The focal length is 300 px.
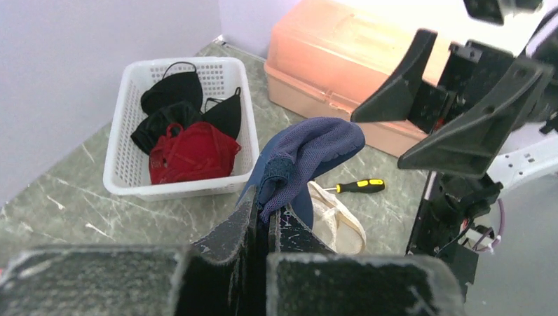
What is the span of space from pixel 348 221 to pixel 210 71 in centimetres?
48.4

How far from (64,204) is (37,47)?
0.286 metres

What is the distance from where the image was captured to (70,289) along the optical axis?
0.031 metres

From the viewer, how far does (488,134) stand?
0.252 metres

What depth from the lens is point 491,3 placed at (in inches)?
9.91

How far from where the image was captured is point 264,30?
87.9 centimetres

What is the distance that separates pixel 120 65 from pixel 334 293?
2.553 feet

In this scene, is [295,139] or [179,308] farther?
[295,139]

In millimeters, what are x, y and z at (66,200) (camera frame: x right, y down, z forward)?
(-412, 83, 584)

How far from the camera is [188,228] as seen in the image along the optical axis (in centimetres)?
57.0

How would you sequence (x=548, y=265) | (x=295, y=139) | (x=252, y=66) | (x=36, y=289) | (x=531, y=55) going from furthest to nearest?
(x=252, y=66)
(x=548, y=265)
(x=531, y=55)
(x=295, y=139)
(x=36, y=289)

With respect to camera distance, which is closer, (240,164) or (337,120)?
(337,120)

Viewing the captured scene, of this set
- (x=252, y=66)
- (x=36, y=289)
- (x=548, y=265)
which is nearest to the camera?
(x=36, y=289)

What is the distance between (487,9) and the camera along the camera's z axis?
0.259m

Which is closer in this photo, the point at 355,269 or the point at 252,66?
the point at 355,269

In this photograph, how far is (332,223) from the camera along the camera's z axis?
438 mm

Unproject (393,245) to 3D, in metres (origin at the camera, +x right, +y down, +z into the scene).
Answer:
(0.221, 0.169, 0.579)

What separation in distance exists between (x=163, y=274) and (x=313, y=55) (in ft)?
2.057

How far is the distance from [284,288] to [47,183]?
73.7 cm

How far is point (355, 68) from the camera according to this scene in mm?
590

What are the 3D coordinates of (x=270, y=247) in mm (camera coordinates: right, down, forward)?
(-2, 24, 80)

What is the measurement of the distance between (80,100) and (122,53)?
13.6 centimetres

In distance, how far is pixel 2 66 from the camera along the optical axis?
485 millimetres
